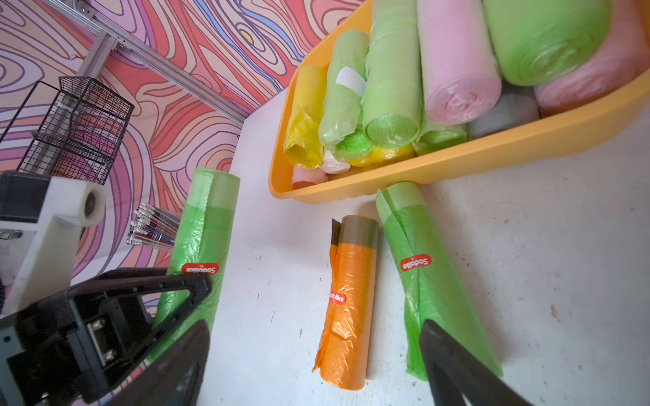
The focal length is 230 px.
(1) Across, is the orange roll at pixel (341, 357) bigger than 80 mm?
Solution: No
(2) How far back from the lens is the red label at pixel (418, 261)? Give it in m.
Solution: Around 0.184 m.
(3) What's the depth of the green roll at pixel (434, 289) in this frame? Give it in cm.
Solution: I'd say 17.2 cm.
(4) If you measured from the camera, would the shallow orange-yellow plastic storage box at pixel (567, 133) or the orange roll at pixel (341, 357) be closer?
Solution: The shallow orange-yellow plastic storage box is nearer.
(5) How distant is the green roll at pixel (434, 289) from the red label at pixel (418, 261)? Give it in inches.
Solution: Straight line: 0.9 in.
